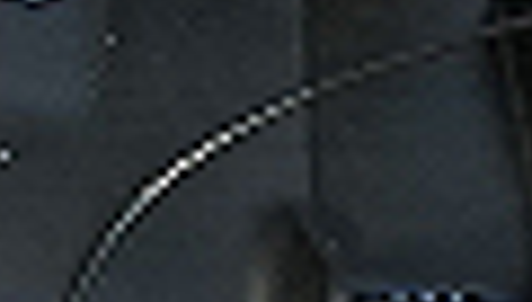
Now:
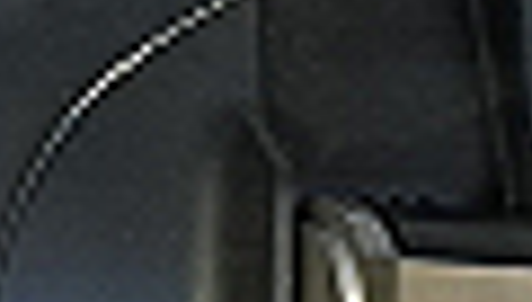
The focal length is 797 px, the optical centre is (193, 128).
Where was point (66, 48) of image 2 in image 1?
[120, 149]
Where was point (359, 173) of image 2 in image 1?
[405, 267]
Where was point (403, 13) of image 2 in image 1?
[445, 105]
